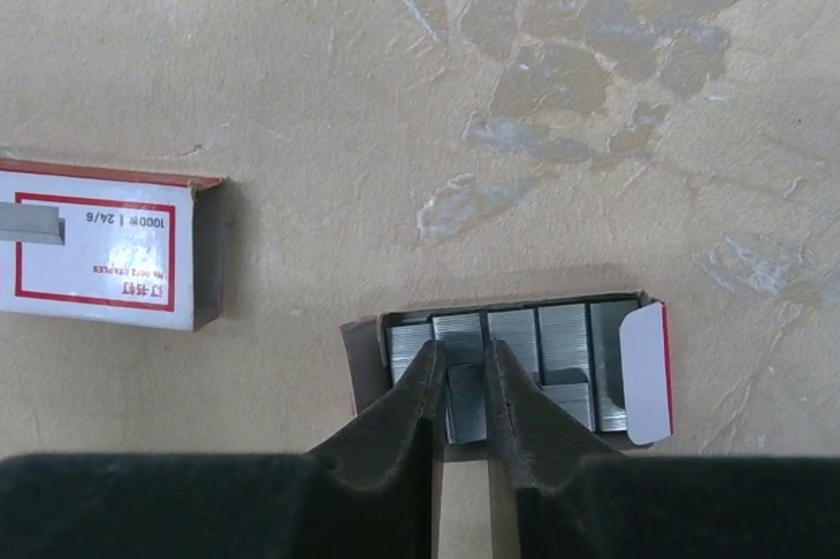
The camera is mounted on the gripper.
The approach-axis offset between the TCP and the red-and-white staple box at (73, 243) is 2 centimetres.
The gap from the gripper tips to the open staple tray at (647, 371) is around 5 centimetres.
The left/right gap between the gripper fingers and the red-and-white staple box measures 10 centimetres left.
